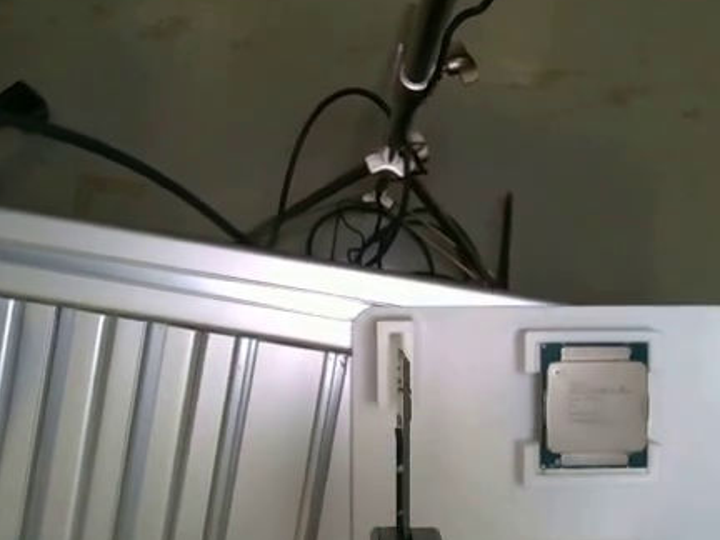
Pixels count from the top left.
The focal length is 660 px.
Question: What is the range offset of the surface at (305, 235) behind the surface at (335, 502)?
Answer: Measured from the camera, the surface at (305, 235) sits behind the surface at (335, 502) by 784 millimetres.

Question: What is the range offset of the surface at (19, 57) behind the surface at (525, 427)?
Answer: Measured from the camera, the surface at (19, 57) sits behind the surface at (525, 427) by 861 millimetres.

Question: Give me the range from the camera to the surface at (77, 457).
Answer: From the lens, the surface at (77, 457) is about 280 millimetres away.

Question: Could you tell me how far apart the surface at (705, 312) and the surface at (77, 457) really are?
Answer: The surface at (77, 457) lies at a distance from the surface at (705, 312) of about 280 millimetres.

